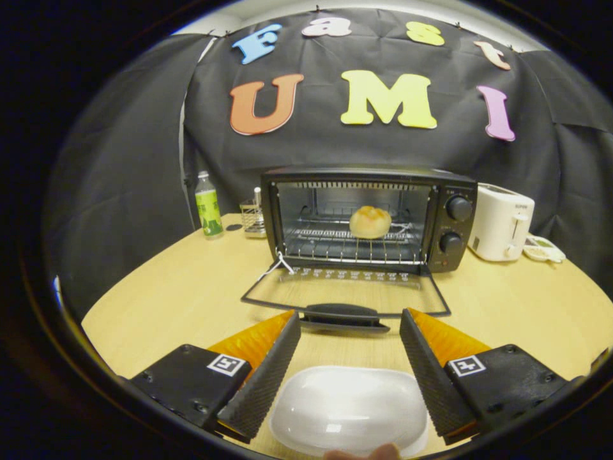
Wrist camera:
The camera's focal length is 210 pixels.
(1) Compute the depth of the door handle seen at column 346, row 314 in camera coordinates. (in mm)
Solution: 208 mm
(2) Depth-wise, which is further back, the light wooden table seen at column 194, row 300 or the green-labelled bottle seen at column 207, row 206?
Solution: the green-labelled bottle
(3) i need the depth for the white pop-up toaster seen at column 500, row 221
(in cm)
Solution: 26.9 cm
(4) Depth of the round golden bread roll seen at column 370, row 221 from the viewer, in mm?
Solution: 307 mm
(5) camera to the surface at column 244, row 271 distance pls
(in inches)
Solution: 15.5 in
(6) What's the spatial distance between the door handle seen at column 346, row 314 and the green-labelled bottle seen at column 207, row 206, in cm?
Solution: 46.8 cm
